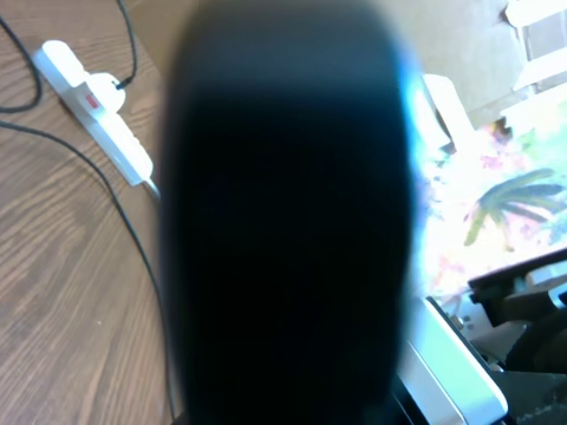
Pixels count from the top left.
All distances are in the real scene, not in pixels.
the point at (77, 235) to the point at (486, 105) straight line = 92.2 centimeters
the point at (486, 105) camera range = 92.6 centimeters
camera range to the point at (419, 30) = 83.6 centimeters
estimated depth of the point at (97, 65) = 60.0 centimeters
